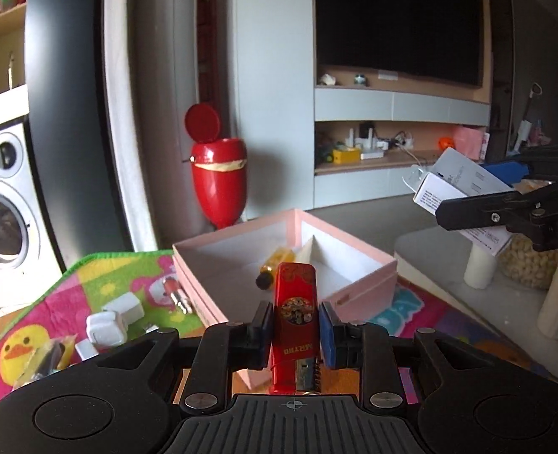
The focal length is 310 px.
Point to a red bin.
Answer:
[217,175]

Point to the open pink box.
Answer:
(225,287)

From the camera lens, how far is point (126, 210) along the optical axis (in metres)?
1.181

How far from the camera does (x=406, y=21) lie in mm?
1703

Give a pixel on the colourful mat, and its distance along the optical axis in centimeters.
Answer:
[82, 284], 41.2 centimeters

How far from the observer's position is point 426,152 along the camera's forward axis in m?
2.363

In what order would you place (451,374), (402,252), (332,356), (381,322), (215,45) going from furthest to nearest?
(215,45) → (402,252) → (381,322) → (332,356) → (451,374)

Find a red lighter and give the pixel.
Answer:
(294, 309)

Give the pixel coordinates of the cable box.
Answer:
[452,183]

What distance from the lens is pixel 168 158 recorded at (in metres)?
1.394

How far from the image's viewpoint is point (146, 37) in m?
1.122

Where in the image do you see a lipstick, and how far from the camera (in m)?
[175, 292], 0.377 m

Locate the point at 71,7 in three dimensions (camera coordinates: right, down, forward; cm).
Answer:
(-79.5, -82.7, 76.2)

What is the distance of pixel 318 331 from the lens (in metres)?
0.130

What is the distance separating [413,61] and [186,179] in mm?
1709

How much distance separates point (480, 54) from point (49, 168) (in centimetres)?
308.0

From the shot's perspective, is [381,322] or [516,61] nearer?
[381,322]

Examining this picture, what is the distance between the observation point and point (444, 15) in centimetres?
175.4

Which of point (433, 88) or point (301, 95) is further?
point (433, 88)

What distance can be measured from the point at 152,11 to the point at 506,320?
1639 mm

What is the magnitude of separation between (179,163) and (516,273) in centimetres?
139.1

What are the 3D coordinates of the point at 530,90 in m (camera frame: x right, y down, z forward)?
(2.641, -1.473, 2.282)

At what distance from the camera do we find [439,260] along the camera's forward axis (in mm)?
671
